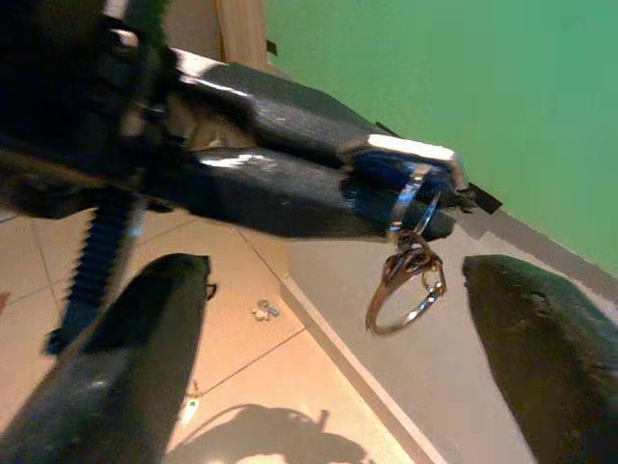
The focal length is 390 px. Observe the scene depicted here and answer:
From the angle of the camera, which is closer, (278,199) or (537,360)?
(537,360)

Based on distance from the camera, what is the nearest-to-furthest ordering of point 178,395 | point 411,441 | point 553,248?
point 178,395 → point 553,248 → point 411,441

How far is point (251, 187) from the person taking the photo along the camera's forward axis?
0.10 meters

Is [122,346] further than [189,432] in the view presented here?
No

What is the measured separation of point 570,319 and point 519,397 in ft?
0.07

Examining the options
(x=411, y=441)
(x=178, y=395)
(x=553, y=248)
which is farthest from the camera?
(x=411, y=441)

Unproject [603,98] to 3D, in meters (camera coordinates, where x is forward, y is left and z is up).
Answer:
(0.302, -0.239, 0.099)

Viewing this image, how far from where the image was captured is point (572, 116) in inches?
12.76

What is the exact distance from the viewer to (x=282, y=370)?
91.6 cm

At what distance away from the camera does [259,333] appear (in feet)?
3.21

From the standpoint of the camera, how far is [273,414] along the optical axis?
859 mm

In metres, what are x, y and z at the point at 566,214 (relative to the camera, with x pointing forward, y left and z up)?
(0.361, -0.250, 0.010)

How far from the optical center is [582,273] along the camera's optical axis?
1.225ft

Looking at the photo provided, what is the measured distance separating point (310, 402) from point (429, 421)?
10.36 inches

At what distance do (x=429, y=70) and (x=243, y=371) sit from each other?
76.9 centimetres

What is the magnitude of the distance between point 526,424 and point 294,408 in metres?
0.87

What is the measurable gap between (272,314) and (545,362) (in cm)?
96.8

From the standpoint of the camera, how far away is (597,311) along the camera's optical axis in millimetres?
69

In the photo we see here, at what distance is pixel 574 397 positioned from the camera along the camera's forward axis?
6.4 centimetres

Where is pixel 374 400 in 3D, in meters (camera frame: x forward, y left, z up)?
(0.846, -0.158, -0.387)

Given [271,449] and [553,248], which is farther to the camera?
[271,449]

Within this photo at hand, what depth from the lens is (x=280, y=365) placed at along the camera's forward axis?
3.026 ft
